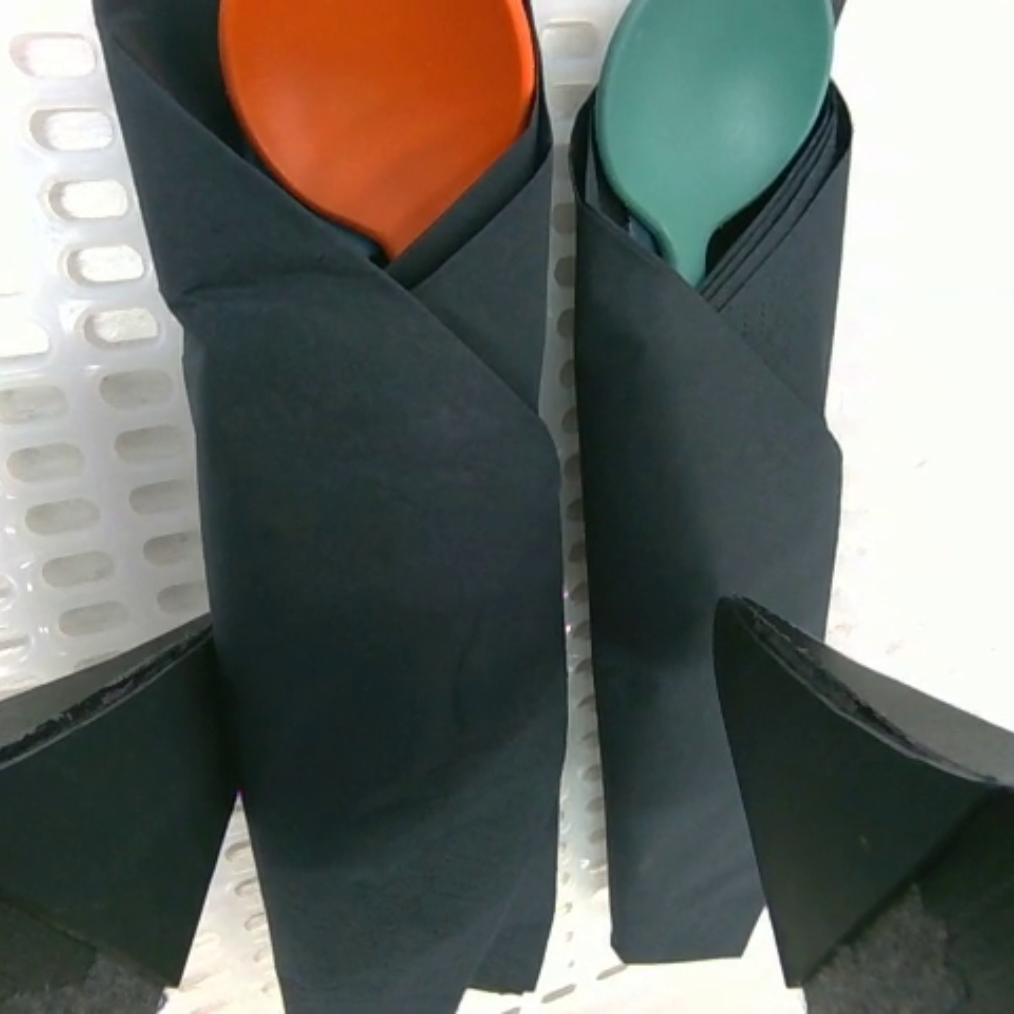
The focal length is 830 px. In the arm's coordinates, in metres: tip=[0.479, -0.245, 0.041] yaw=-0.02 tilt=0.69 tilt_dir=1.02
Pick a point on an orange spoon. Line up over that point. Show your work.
Orange spoon: pixel (379, 106)
Spot straight below the gripper: (489, 612)
Offset right in the picture ≈ -0.023 m
Offset up in the picture ≈ 0.078 m
Picture right, in the arm's axes = (cos(yaw), sin(yaw)) = (cos(-0.02), sin(-0.02)) = (1.000, -0.020)
Picture up, in the arm's axes = (-sin(yaw), cos(yaw)) = (0.020, 1.000)
Move = offset right × picture right + offset up × picture up = -0.023 × (1.000, -0.020) + 0.078 × (0.020, 1.000) = (-0.021, 0.078) m
New position = tip + move = (0.479, -0.245) + (-0.021, 0.078) = (0.458, -0.167) m
Distance to move = √((-0.021)² + 0.078²) = 0.081 m
Lined up before moving (within 0.02 m)? 0.081 ≥ 0.02, so no
